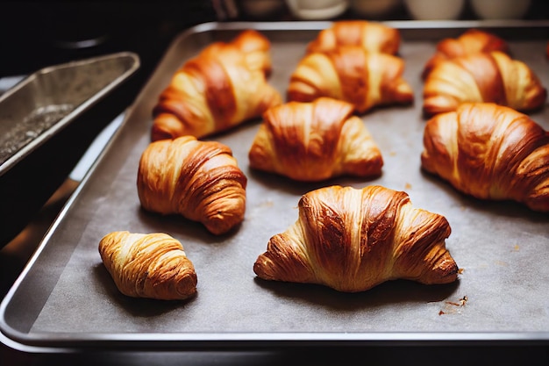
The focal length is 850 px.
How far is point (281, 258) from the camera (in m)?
0.59
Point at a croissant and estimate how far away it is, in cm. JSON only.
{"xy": [359, 241], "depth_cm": 57.5}
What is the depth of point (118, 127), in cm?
72.3
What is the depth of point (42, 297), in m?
0.58
